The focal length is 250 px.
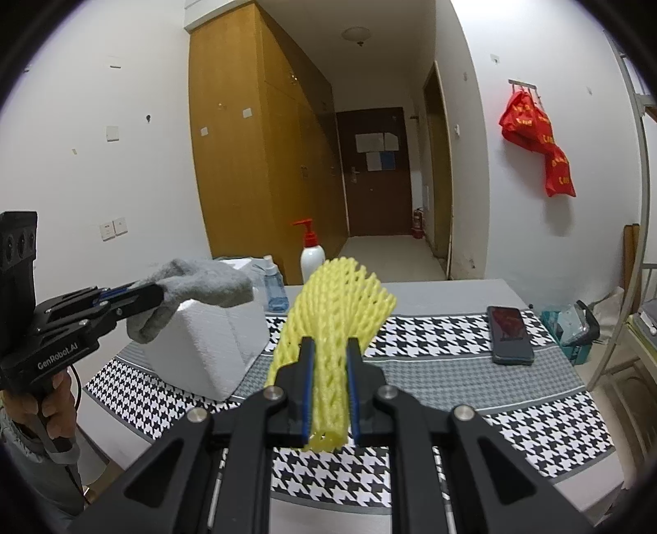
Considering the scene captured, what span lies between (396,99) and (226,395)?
4126 mm

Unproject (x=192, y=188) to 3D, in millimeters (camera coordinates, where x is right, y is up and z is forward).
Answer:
(-963, 643, 1502)

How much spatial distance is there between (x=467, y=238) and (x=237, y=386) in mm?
1714

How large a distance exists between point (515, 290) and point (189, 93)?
2.605 metres

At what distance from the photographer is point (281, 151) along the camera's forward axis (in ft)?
5.212

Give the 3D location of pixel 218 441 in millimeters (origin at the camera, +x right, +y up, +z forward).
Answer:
(-35, -52, 62)

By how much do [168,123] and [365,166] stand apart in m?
2.996

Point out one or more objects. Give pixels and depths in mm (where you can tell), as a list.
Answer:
- foam box [205,345]: 288 mm
- small blue bottle [273,288]: 549 mm
- houndstooth tablecloth [452,341]: 388 mm
- yellow foam net sleeve [337,312]
- black phone [509,335]: 347 mm
- grey sock [205,288]: 172 mm

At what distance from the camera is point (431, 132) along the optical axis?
7.358 ft

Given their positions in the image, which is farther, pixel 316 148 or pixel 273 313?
pixel 316 148

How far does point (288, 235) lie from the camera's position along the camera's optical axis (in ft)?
5.758

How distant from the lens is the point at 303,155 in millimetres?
2018

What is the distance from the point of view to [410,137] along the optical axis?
10.588ft

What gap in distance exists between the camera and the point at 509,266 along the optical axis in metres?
1.198

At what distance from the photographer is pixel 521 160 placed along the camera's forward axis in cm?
94.7

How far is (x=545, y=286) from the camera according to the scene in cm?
116.7

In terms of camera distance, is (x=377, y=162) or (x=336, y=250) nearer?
(x=336, y=250)

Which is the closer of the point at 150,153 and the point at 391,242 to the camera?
the point at 150,153
